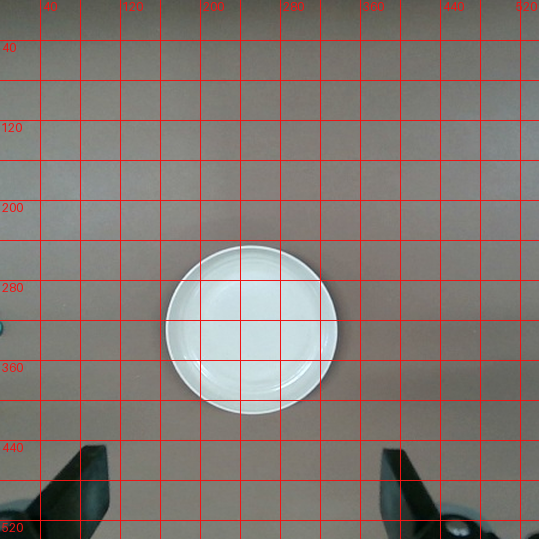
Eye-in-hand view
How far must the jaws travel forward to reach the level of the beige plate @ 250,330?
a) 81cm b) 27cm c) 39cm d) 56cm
c
